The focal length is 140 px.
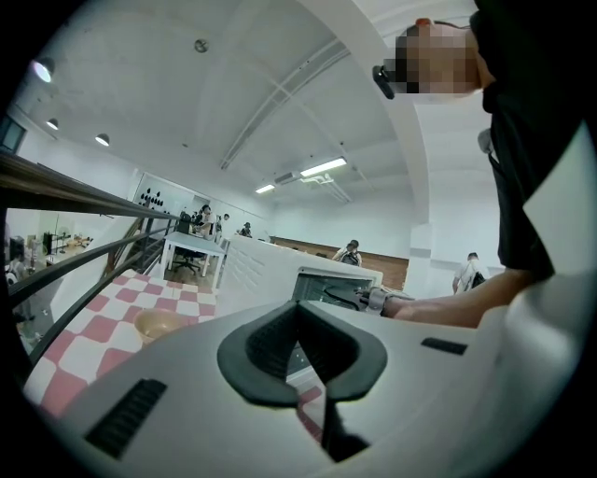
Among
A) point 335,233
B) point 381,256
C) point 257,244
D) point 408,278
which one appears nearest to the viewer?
point 257,244

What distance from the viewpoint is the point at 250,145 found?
336.3cm

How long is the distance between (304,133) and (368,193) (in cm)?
224.2

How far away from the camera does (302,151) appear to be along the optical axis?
3.265 m

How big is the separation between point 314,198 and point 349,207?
1452 mm

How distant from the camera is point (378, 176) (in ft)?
10.026

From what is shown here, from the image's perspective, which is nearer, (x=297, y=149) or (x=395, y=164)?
(x=395, y=164)

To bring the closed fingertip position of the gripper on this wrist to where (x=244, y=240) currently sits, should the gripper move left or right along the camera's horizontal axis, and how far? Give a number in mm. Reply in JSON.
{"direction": "left", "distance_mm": 118}

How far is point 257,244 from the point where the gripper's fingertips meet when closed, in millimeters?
149

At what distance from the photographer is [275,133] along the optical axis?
9.302ft

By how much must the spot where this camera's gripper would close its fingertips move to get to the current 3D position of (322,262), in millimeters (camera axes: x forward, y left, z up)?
(92, -30, 13)

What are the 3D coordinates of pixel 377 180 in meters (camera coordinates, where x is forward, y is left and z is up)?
(3.193, -2.087, 1.401)

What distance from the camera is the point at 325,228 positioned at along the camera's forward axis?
425.7cm

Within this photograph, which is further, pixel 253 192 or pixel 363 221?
pixel 253 192

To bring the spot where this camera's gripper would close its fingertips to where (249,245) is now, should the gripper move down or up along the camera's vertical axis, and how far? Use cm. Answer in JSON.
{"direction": "up", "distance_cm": 3.4}

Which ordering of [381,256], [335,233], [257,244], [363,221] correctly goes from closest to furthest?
[257,244], [381,256], [363,221], [335,233]

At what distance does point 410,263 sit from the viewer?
7.596ft

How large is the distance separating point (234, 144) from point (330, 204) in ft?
10.984

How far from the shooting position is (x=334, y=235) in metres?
3.968

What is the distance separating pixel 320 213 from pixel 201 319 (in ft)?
14.567

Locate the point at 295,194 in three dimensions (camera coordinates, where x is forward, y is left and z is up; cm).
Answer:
(538.2, 3.5, 158.6)

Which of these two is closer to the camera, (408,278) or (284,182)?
(408,278)

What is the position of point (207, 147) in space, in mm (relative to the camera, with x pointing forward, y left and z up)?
(3803, 2966, 2954)

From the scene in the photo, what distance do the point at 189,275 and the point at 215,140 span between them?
12.582 feet

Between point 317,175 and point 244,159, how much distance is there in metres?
2.634

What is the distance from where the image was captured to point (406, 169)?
244.5 centimetres

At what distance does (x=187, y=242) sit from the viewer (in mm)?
1694
